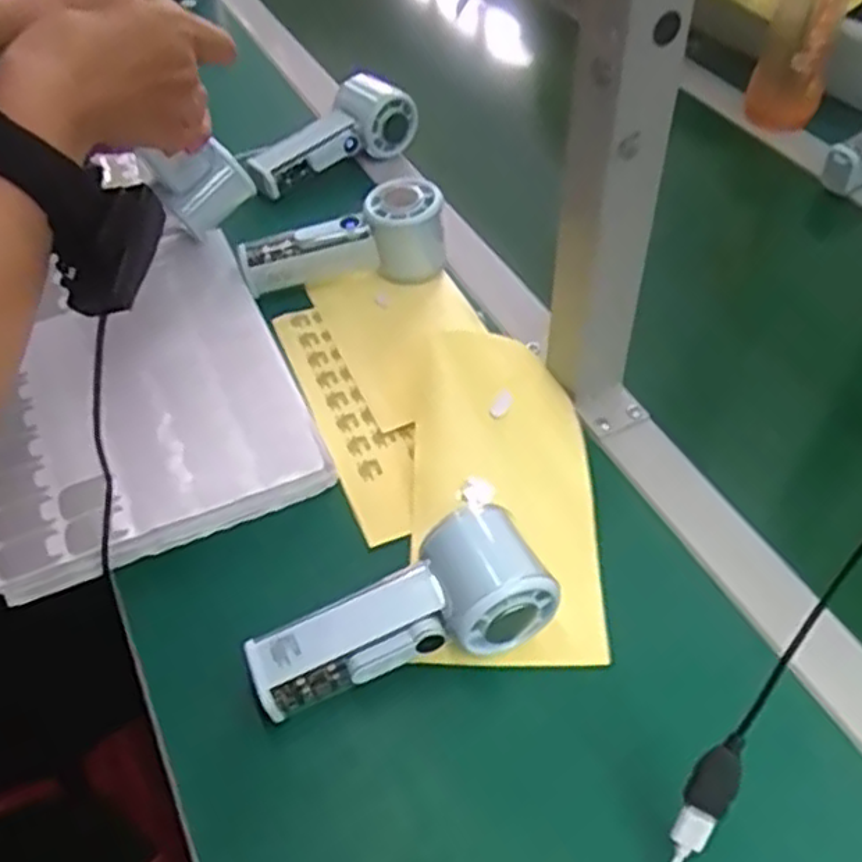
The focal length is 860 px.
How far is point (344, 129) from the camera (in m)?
0.712
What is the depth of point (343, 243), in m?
0.611
